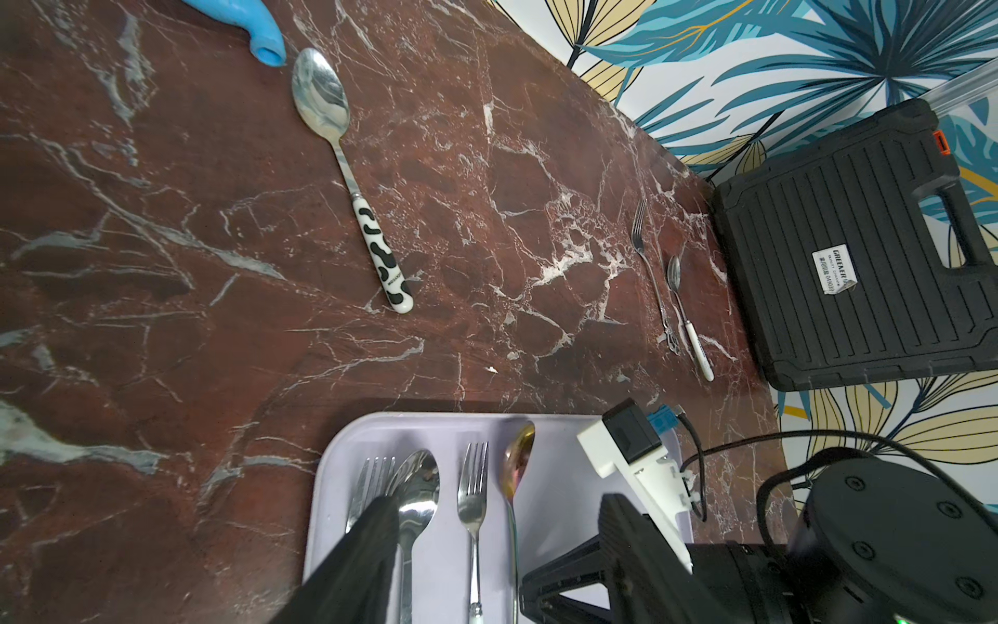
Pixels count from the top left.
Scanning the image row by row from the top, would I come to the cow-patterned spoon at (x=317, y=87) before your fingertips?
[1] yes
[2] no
[1] yes
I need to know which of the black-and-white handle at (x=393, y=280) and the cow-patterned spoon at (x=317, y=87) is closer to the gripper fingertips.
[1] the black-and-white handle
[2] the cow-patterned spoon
[1] the black-and-white handle
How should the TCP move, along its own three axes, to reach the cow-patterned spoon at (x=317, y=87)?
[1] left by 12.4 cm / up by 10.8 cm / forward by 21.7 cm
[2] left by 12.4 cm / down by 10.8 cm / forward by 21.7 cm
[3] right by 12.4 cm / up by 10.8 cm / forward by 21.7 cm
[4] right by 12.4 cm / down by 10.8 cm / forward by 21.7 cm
[1] left by 12.4 cm / up by 10.8 cm / forward by 21.7 cm
